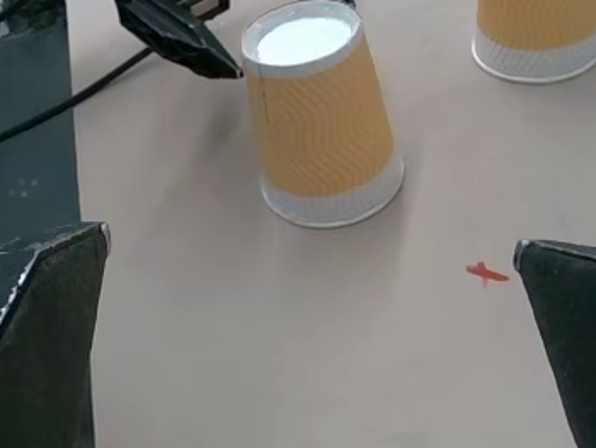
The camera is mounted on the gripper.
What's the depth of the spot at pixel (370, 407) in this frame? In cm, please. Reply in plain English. From the lens, the spot at pixel (370, 407) is about 26.4 cm away.
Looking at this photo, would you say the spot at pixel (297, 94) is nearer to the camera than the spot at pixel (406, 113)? Yes
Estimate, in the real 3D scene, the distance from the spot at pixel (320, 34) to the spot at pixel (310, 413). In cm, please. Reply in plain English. A straight line from the spot at pixel (320, 34) to the spot at pixel (310, 413) would be 15.9 cm long.
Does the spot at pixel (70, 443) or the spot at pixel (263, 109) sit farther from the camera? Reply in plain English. Between the spot at pixel (70, 443) and the spot at pixel (263, 109), the one lying at greater depth is the spot at pixel (263, 109).
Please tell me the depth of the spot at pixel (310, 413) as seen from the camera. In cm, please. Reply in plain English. The spot at pixel (310, 413) sits 26.8 cm from the camera.
